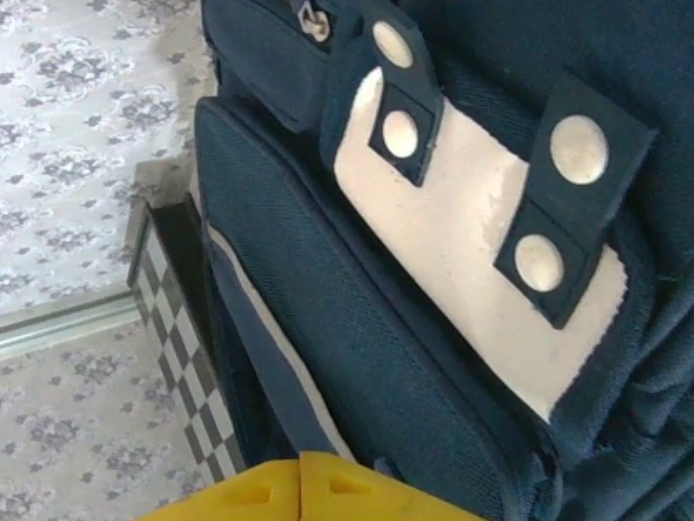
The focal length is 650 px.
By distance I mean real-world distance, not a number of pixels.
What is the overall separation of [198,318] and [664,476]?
44.1cm

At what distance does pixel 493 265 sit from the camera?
0.174m

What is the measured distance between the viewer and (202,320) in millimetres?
555

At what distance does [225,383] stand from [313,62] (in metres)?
0.360

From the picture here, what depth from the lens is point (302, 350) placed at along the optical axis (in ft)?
0.999

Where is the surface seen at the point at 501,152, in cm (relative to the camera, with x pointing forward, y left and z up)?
(16.1, -3.7, 2.6)

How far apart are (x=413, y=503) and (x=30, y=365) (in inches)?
29.05

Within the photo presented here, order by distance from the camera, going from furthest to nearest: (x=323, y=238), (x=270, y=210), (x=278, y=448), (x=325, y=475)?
(x=278, y=448) → (x=270, y=210) → (x=323, y=238) → (x=325, y=475)

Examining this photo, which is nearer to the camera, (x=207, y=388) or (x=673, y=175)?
(x=673, y=175)

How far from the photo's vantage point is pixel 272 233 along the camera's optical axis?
0.967 ft

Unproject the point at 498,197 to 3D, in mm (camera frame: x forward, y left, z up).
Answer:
(166, -37, 16)

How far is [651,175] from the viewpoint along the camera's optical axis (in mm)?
136

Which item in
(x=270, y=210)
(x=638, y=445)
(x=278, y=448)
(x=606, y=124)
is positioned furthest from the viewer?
(x=278, y=448)

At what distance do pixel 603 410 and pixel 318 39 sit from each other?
151 millimetres

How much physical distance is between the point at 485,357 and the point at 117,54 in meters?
0.397

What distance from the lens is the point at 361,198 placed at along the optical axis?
0.223m

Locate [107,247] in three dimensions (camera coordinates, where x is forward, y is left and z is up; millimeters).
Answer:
(686, 260, 15)

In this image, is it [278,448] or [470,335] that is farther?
[278,448]

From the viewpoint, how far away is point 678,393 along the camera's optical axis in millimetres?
147

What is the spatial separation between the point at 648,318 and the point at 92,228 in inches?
23.67

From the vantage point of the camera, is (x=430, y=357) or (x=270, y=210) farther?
(x=270, y=210)

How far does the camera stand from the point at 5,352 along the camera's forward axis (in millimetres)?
699

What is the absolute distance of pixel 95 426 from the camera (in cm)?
70.1
